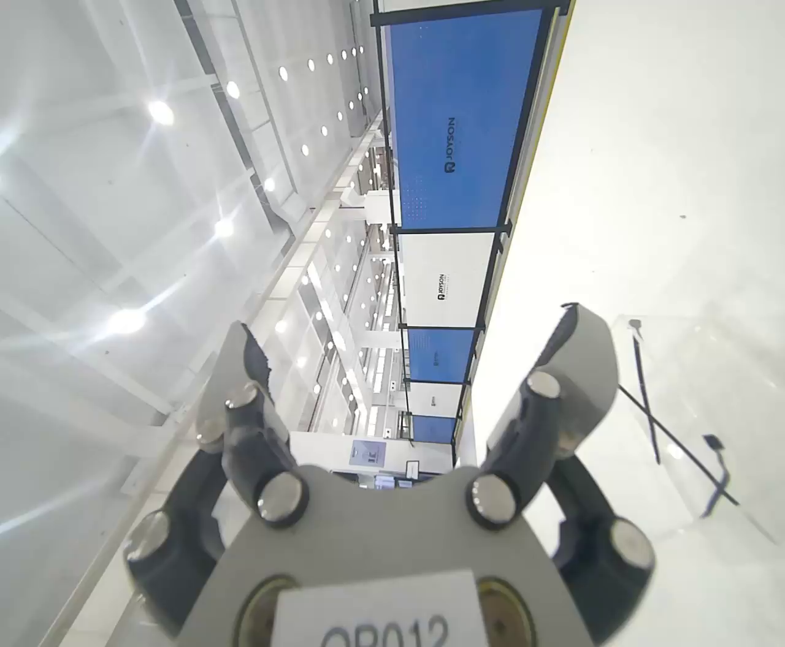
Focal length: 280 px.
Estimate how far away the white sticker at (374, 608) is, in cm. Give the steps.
True span ≈ 3.3 cm
Opposite edges: (276, 608), (480, 608)
Apparent span = 480 − 276 = 204 px
Distance = focal length × true span ÷ apparent span = 280 × 3.3 ÷ 204 = 4.5 cm
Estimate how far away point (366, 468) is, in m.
5.106
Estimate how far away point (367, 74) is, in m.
5.527
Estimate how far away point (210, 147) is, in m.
2.837
